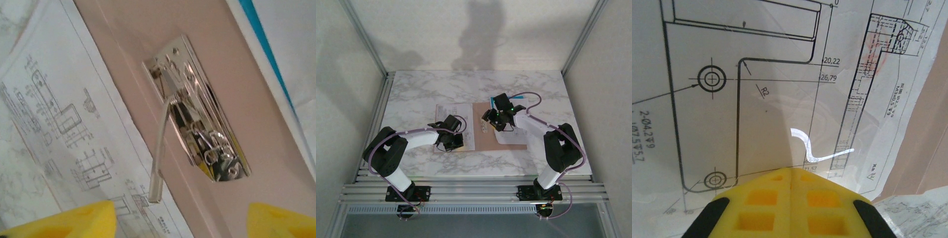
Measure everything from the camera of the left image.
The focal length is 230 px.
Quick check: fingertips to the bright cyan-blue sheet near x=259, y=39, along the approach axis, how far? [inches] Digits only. 2.4
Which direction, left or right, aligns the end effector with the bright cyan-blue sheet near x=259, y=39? right
